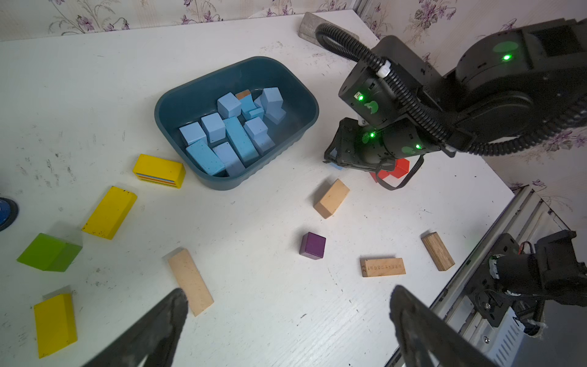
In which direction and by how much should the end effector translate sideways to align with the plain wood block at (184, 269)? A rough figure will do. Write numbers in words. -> Fourteen centimetres to the left.
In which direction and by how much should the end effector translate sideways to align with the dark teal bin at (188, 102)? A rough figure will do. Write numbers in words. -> Seventeen centimetres to the left.
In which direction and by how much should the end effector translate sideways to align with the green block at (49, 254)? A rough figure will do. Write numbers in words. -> Twenty-six centimetres to the left.
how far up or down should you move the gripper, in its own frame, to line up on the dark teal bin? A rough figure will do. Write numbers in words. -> Four centimetres up.
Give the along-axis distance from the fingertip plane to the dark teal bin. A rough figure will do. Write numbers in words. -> Twenty-nine centimetres.
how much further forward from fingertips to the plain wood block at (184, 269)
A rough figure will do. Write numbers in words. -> Thirteen centimetres.
